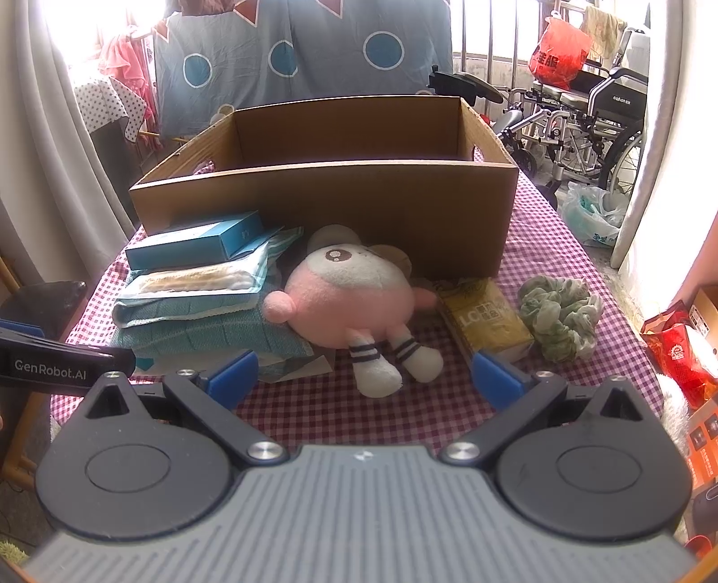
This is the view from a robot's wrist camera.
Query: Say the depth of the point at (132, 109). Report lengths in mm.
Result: About 1302 millimeters
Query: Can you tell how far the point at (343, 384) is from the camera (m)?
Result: About 0.269 meters
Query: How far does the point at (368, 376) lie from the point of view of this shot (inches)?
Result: About 8.4 inches
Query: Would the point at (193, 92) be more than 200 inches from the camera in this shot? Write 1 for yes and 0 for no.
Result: 0
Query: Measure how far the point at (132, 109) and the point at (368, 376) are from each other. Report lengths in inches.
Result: About 75.1 inches
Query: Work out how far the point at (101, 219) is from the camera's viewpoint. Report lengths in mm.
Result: About 1000 millimeters
